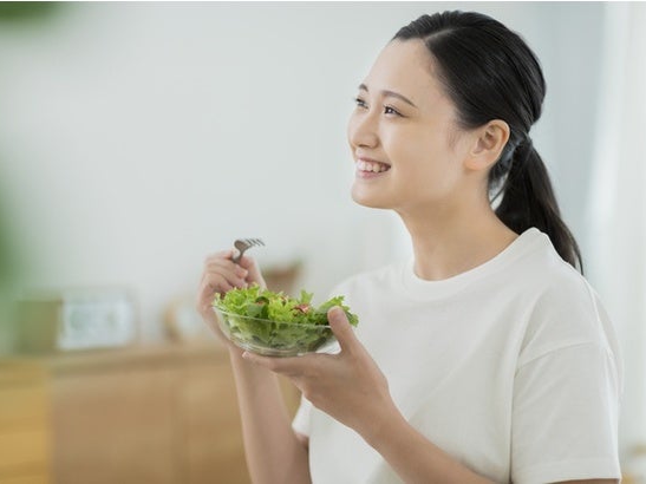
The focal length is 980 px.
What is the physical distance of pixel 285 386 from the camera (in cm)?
399

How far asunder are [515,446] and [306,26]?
10.6 ft

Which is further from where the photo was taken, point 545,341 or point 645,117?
point 645,117

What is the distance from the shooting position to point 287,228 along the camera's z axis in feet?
14.2

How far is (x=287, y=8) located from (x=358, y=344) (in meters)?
3.22

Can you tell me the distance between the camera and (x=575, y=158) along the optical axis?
154 inches

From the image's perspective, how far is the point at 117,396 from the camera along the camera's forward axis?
3.62 meters

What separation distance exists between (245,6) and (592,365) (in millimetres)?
3182

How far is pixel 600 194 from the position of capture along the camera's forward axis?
3.89m

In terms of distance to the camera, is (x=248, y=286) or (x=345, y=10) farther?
(x=345, y=10)

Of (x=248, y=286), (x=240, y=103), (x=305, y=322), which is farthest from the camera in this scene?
(x=240, y=103)

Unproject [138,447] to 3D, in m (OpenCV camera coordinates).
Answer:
(-0.69, 0.77, 3.68)

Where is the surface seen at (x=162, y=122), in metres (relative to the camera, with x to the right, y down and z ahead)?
(-0.66, -0.49, 4.03)

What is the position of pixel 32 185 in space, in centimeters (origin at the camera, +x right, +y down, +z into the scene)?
(-112, -22, 380)

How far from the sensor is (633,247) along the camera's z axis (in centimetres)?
376

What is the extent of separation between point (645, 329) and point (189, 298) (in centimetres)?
182

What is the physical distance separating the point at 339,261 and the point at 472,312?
9.86 ft

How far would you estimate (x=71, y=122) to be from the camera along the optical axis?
3858mm

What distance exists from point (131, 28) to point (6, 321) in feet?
4.16

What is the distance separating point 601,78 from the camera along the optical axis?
3864 mm

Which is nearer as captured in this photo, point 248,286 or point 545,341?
point 545,341

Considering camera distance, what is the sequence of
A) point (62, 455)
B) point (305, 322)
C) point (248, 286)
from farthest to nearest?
point (62, 455)
point (248, 286)
point (305, 322)

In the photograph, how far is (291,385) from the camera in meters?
4.03
